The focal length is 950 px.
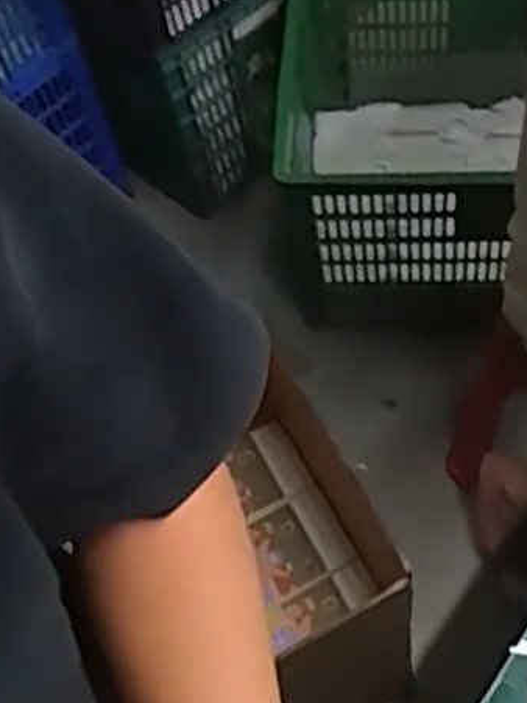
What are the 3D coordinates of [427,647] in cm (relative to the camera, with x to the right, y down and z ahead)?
(26.2, 46.9, 147.7)

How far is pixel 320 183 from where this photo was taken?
1410 millimetres

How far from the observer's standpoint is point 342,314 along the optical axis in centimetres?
167.1

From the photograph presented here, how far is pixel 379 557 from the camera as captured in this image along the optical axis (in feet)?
3.984

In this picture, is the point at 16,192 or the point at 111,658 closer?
the point at 16,192

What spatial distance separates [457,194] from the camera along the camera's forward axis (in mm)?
1390

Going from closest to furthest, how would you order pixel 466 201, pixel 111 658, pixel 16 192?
pixel 16 192
pixel 111 658
pixel 466 201

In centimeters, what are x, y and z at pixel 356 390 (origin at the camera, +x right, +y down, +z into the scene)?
(16.5, 6.8, 164.8)

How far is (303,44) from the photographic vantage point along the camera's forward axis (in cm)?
171.8

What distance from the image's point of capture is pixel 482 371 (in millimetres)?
1555

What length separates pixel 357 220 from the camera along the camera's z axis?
4.762 feet

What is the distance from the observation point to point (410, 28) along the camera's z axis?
1632 mm

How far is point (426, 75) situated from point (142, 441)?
1.602 metres

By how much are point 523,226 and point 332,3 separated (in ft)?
2.689

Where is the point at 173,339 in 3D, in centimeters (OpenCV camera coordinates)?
(-3.5, -0.5, 40.2)

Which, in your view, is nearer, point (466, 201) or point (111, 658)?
point (111, 658)

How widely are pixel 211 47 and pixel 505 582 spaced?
3.261 feet

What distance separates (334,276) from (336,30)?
0.465 meters

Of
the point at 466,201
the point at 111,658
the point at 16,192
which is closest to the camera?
the point at 16,192

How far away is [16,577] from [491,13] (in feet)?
4.938

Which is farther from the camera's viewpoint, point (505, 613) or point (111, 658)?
point (505, 613)

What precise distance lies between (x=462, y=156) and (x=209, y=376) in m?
1.358

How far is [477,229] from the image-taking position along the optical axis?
1.451m
